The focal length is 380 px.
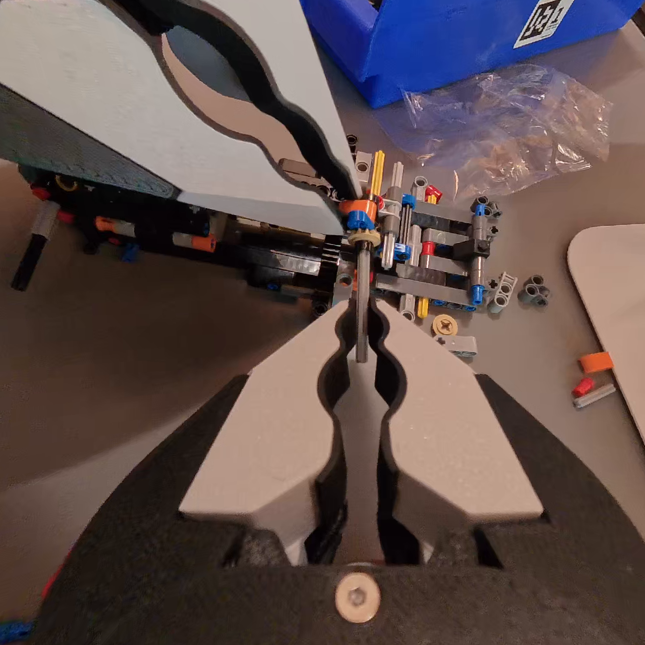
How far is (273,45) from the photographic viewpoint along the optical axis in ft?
0.350

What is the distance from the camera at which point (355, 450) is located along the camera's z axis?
155 millimetres

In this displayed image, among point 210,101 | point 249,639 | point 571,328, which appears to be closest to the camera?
point 249,639

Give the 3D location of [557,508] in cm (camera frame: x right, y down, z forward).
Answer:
(4.1, 3.2, 5.9)

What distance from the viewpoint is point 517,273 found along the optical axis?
0.649ft

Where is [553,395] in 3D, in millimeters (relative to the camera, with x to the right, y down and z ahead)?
(113, 36, 170)

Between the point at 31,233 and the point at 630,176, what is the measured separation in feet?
1.132

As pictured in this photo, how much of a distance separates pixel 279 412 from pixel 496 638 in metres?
0.055

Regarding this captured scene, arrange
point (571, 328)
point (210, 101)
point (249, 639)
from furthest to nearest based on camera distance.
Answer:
point (210, 101) → point (571, 328) → point (249, 639)

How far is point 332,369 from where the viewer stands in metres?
0.099

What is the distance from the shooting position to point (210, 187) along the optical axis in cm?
10.9

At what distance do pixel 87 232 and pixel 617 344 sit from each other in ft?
0.857

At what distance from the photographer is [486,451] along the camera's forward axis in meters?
0.070

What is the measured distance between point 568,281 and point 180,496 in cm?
21.6

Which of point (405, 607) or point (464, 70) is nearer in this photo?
point (405, 607)

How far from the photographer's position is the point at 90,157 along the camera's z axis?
3.66 inches

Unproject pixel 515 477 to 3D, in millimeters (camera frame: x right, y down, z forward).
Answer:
(36, 29, 65)

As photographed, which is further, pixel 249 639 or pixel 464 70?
pixel 464 70

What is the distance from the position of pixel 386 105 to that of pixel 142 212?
0.544 ft

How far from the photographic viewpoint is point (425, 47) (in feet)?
0.694

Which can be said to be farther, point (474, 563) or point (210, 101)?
point (210, 101)

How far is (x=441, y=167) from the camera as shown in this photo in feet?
0.733

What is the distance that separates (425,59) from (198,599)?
0.266 m
